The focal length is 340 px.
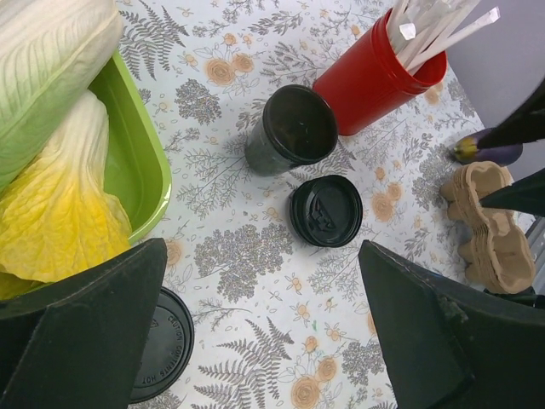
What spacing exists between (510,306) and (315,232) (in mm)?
351

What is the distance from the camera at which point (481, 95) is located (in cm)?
70.9

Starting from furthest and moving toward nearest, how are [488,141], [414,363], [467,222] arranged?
[467,222], [488,141], [414,363]

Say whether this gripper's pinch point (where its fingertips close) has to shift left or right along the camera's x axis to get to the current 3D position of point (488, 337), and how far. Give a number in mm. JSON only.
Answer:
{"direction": "right", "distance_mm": 45}

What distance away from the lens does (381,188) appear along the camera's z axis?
0.533 m

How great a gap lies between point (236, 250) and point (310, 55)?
1.096 feet

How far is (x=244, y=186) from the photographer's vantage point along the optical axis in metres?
0.431

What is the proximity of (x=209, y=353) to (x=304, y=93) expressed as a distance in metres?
0.308

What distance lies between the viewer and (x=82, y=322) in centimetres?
8.3

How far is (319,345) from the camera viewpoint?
428 millimetres

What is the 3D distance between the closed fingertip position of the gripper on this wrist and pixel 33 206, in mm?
174

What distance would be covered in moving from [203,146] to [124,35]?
16.5cm

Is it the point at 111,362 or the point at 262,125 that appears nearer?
the point at 111,362

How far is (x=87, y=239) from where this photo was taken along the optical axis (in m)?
0.231

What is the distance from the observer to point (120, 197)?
360 millimetres

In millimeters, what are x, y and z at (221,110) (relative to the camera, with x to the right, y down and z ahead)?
(-58, -128, 439)

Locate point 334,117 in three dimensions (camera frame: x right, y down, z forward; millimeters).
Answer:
(78, -103, 380)

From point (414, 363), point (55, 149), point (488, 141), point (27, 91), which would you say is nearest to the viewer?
point (414, 363)

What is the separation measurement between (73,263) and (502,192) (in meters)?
0.397

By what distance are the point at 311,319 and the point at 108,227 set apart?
28.3 cm

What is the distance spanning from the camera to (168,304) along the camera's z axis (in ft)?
0.872

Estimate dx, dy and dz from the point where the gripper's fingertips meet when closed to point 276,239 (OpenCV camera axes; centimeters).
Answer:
(1.5, 2.4, 28.4)

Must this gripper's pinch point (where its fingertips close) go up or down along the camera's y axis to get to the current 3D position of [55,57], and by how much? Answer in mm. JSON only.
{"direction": "up", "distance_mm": 122}

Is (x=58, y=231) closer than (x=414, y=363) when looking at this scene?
No

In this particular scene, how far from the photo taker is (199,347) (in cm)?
36.6

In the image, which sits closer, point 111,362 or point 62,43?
point 111,362

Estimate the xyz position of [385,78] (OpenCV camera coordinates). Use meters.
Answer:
(0.143, -0.154, 0.397)
